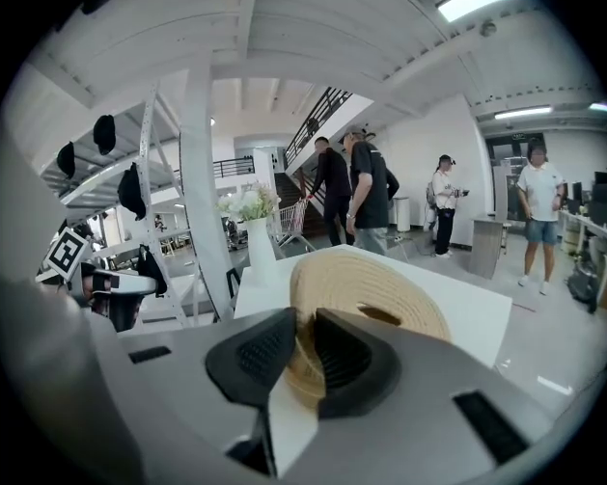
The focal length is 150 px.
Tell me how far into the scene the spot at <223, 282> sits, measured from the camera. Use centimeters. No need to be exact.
The camera is 110 centimeters from the spot at <223, 282>.
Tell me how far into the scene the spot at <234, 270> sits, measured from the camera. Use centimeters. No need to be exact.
The camera is 116 centimeters from the spot at <234, 270>.
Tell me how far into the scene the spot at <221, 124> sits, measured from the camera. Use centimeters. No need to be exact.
The camera is 410 centimeters from the spot at <221, 124>.
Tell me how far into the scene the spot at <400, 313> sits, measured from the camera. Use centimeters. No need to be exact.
The camera is 14 centimeters from the spot at <400, 313>.
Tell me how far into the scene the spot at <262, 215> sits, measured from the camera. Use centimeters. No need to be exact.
The camera is 47 centimeters from the spot at <262, 215>.
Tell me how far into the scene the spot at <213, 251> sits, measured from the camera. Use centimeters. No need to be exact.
The camera is 104 centimeters from the spot at <213, 251>.
